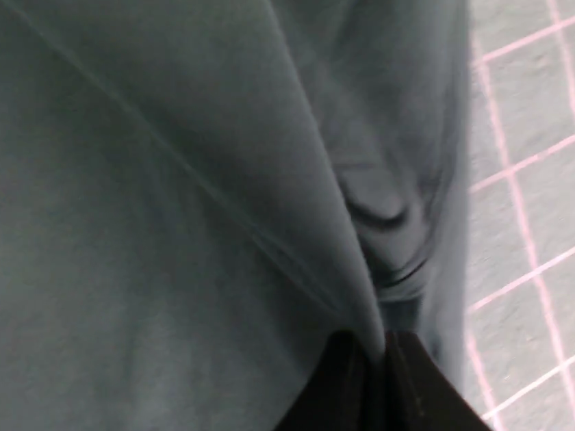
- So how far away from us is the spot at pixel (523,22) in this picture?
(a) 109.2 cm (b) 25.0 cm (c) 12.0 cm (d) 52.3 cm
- b
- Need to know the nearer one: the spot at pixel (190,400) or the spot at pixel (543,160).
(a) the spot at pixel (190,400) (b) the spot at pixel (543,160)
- a
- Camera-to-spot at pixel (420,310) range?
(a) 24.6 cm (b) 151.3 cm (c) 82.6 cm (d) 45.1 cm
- a
